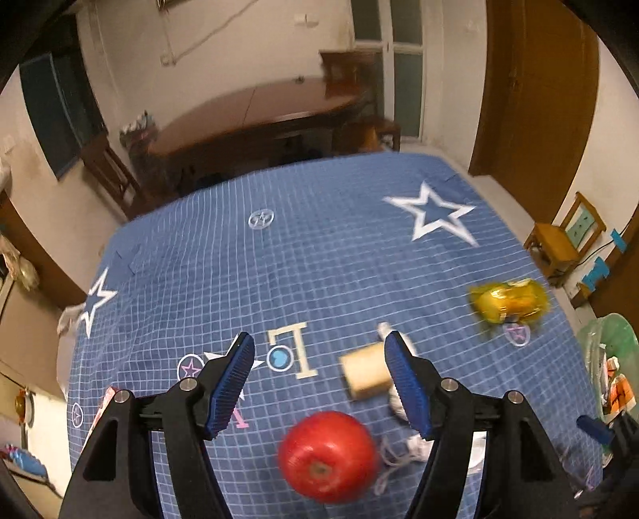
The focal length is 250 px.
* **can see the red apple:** True
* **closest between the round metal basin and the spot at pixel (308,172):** Can't see any round metal basin
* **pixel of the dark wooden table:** (255,119)
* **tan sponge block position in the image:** (365,371)
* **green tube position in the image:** Not found
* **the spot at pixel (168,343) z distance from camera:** 24.7 cm
